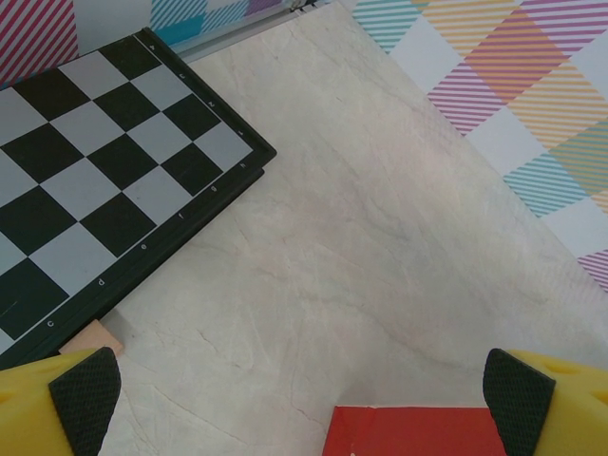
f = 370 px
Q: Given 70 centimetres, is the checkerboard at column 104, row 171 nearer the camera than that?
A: yes
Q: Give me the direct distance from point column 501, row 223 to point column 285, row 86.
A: 36.3 centimetres
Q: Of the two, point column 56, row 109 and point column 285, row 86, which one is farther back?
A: point column 285, row 86
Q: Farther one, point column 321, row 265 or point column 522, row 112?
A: point column 522, row 112
